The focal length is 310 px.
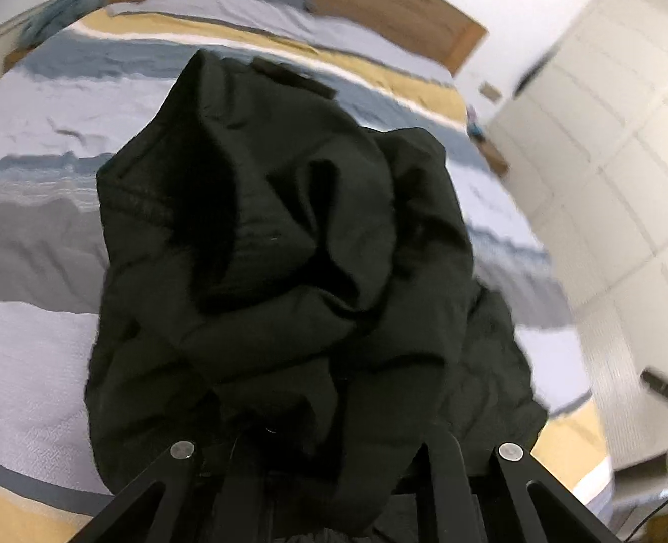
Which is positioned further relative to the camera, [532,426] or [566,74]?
[566,74]

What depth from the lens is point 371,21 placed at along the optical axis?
3.501 ft

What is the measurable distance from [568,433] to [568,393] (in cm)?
9.7

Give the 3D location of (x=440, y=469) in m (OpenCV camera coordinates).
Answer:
(0.025, 0.046, 0.059)

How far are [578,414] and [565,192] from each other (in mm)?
1186

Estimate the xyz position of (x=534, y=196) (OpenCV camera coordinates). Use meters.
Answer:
(1.050, -0.411, 1.354)

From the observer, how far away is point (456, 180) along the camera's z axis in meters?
0.75

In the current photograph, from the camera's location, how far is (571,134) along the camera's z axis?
112.1cm

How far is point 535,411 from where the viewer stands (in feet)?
0.90

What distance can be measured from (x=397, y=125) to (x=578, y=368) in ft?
2.62

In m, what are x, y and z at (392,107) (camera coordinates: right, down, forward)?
(0.180, -0.528, 0.883)

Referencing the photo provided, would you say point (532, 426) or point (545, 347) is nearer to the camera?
point (532, 426)

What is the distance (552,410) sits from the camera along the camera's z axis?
41.7 centimetres

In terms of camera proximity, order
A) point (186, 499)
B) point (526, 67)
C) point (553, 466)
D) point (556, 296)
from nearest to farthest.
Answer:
1. point (186, 499)
2. point (553, 466)
3. point (556, 296)
4. point (526, 67)

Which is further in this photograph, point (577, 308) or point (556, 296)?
point (577, 308)

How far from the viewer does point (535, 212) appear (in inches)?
53.09

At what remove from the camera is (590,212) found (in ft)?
3.45

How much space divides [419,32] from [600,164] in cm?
106.2

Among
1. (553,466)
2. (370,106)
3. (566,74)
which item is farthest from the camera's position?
(566,74)

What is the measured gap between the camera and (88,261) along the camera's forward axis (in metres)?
0.26

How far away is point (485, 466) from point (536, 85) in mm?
2037

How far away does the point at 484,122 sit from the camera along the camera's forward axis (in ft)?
5.35

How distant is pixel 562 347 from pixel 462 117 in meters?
1.01
